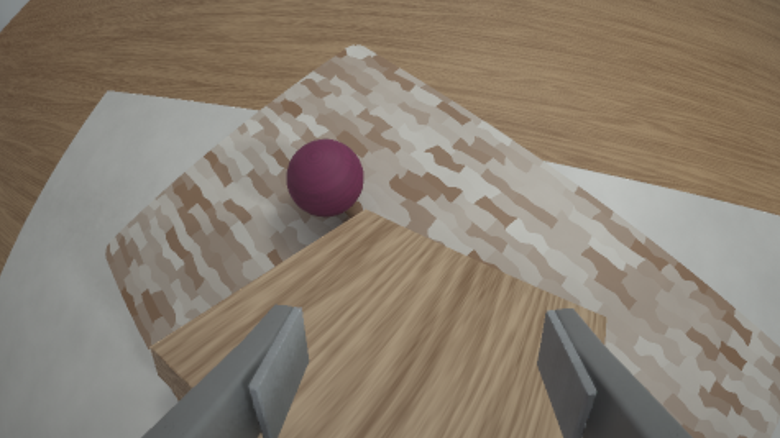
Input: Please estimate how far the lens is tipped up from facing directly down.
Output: 27 degrees
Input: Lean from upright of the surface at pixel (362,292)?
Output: 52 degrees
